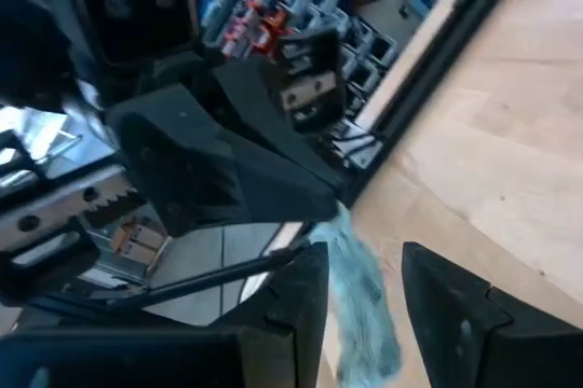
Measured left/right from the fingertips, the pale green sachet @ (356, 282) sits 0.3 cm left.
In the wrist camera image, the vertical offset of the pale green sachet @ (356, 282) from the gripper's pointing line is 0.3 cm down.
